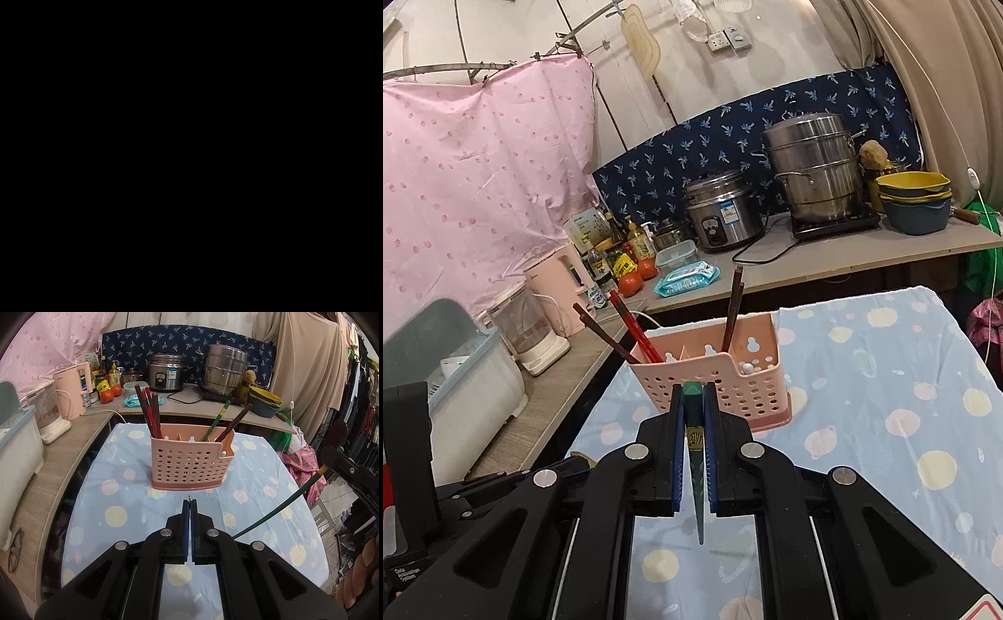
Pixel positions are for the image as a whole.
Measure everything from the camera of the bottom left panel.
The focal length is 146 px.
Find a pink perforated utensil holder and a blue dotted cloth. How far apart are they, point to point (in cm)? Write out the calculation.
Pink perforated utensil holder: pixel (189, 466), depth ≈ 30.6 cm
Blue dotted cloth: pixel (114, 497), depth ≈ 30.7 cm
Difference in the image plane ≈ 19.4 cm
Depth difference = 30.7 - 30.6 = 0.1 cm
Total distance = √(difference in the image plane² + depth difference²) = √(19.4² + 0.1²) = 19.4 cm
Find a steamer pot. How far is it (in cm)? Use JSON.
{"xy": [225, 371], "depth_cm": 68.5}
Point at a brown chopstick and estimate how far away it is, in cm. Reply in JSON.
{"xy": [234, 422], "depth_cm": 25.3}
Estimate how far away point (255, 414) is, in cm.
80.2
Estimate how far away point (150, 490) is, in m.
0.339
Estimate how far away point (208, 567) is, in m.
0.230
